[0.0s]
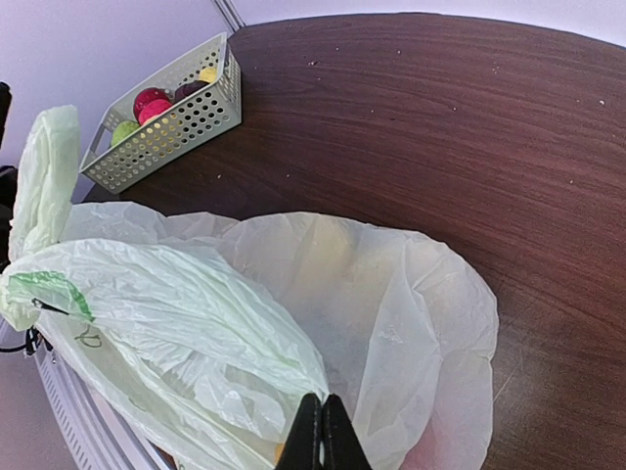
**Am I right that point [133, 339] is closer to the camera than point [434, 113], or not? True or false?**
True.

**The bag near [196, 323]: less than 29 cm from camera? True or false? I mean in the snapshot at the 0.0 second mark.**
True.

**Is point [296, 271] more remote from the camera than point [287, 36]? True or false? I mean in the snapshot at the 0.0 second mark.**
False.

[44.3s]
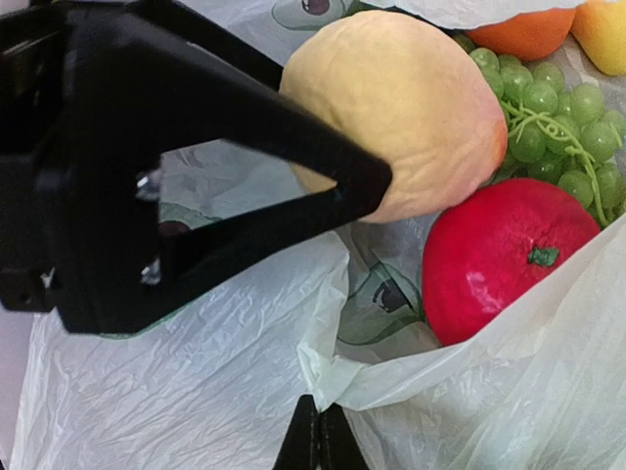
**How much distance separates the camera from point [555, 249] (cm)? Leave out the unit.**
8.5

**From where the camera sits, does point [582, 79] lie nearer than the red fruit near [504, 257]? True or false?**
False.

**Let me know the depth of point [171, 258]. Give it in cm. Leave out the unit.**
7.2

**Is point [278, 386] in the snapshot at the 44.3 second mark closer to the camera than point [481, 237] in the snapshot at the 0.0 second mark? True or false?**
True.

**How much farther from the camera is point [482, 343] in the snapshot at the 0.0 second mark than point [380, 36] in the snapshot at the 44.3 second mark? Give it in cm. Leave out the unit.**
11.0

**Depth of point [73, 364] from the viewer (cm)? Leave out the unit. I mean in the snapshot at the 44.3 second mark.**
17.3

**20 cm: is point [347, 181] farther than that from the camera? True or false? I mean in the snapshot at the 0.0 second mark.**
True.

